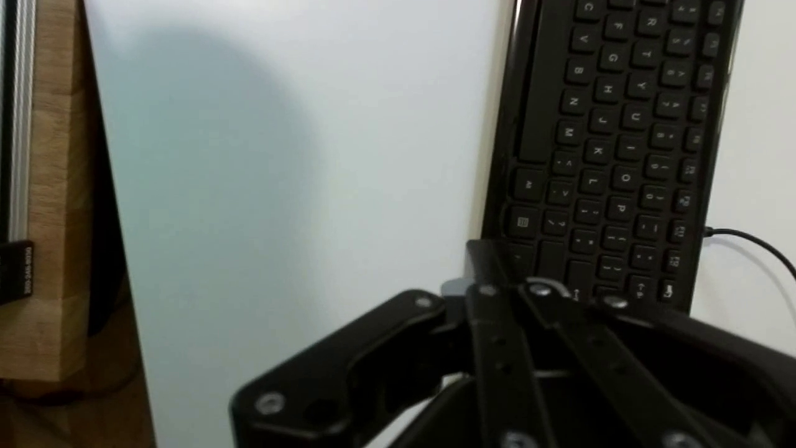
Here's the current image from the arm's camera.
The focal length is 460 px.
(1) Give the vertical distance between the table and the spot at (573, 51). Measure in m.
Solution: Approximately 0.016 metres.
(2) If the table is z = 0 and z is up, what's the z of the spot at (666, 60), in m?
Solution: Approximately 0.020 metres.
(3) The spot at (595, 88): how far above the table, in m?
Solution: Approximately 0.017 metres.
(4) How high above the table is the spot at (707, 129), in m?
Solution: Approximately 0.019 metres.
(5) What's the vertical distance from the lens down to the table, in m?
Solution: Approximately 0.302 metres.
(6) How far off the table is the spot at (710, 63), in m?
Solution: Approximately 0.019 metres.
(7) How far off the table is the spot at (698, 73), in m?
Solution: Approximately 0.022 metres.
